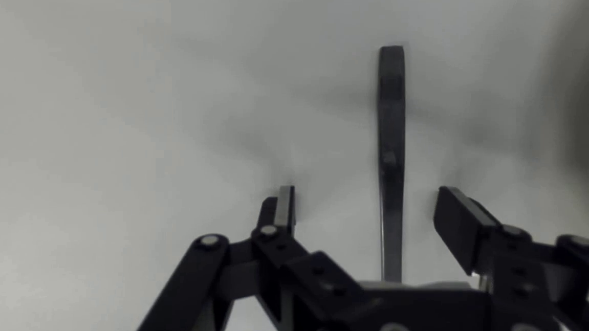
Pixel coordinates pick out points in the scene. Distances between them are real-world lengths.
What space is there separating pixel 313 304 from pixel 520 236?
0.257ft

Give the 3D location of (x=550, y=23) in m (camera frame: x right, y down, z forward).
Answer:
(0.110, -0.061, 0.149)

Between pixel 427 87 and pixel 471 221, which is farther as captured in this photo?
pixel 427 87

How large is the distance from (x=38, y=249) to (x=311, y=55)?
0.159 meters

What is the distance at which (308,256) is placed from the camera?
3.95 inches

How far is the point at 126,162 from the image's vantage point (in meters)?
0.162

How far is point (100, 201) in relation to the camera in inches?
6.52

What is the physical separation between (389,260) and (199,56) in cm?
12.9

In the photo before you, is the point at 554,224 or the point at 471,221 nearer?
the point at 471,221

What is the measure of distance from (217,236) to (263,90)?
0.069 meters

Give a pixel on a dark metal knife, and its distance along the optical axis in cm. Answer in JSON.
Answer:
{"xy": [392, 147], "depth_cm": 15.8}

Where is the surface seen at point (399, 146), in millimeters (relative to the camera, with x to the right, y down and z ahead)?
(48, -9, 158)

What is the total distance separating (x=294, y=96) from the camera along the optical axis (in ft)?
0.510

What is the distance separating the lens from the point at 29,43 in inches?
5.99

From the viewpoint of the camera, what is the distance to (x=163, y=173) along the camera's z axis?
0.163 m

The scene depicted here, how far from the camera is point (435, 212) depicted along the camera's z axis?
0.535 feet

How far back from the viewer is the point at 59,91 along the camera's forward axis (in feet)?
0.512

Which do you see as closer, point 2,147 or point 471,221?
point 471,221
